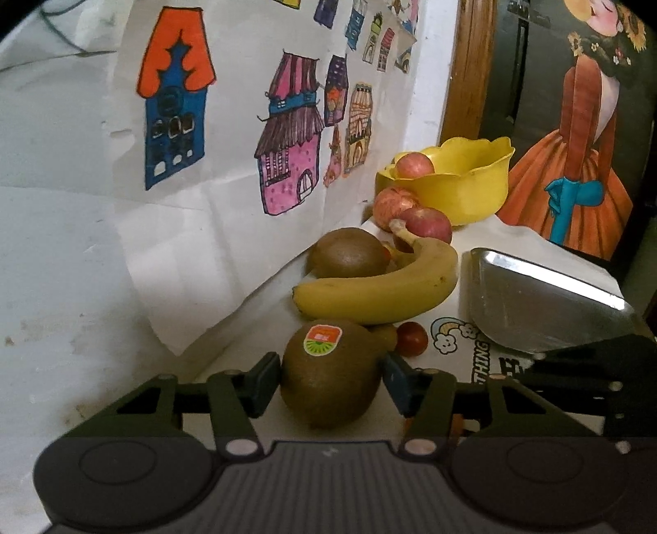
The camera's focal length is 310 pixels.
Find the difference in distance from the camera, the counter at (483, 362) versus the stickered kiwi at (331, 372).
7.9 centimeters

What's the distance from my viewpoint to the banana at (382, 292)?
18.8 centimeters

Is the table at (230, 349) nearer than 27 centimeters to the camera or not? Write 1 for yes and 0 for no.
1

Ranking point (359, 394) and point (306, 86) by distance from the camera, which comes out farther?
Point (306, 86)

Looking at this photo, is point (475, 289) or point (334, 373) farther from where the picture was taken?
Point (475, 289)

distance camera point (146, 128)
9.2 centimeters

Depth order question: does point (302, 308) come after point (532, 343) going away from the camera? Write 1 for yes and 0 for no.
0

